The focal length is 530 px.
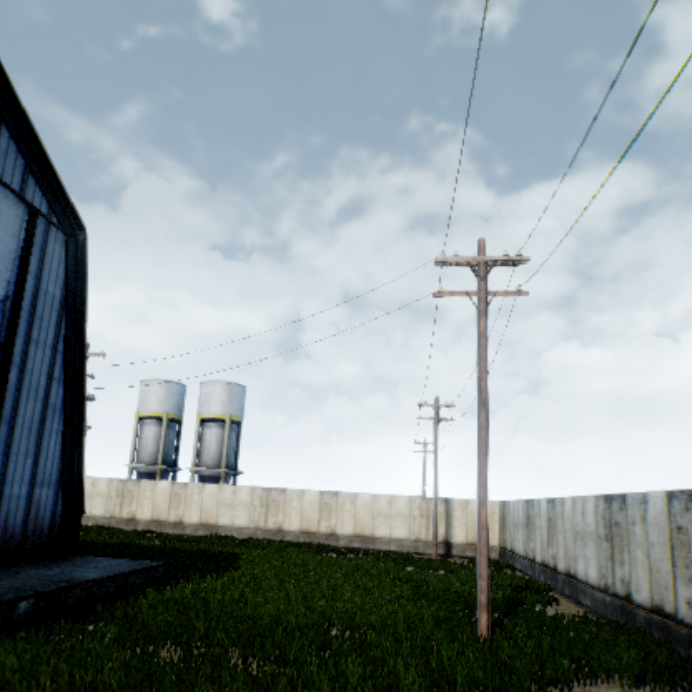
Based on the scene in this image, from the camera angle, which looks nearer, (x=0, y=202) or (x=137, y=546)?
(x=0, y=202)

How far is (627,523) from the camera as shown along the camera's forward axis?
14916mm

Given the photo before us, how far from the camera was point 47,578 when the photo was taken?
1273cm

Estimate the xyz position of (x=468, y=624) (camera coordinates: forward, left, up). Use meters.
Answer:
(12.73, -2.96, -6.86)

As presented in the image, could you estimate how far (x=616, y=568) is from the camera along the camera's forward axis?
1551cm

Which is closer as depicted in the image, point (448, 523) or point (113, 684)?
point (113, 684)

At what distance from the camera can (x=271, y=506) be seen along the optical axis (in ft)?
118

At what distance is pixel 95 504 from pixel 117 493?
1862mm

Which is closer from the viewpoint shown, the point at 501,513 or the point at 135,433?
the point at 501,513

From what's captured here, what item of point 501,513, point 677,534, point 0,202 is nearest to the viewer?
point 677,534

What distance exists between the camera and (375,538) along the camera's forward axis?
34.9 m

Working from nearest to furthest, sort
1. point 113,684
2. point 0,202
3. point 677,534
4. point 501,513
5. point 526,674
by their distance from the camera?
point 113,684
point 526,674
point 677,534
point 0,202
point 501,513

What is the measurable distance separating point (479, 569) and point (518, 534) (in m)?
18.6

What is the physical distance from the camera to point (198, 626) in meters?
9.89

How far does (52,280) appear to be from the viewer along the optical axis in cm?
1684

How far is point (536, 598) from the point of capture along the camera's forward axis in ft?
60.0

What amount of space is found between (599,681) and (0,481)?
51.1ft

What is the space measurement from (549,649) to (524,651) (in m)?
1.28

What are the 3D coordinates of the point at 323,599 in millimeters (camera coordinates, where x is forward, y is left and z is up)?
(13964, 639, -6954)

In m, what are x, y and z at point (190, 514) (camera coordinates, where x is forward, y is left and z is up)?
(36.51, 11.19, -12.17)

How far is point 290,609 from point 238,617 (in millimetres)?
2205

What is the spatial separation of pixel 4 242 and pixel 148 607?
10863mm

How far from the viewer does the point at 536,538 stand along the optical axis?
81.4 ft
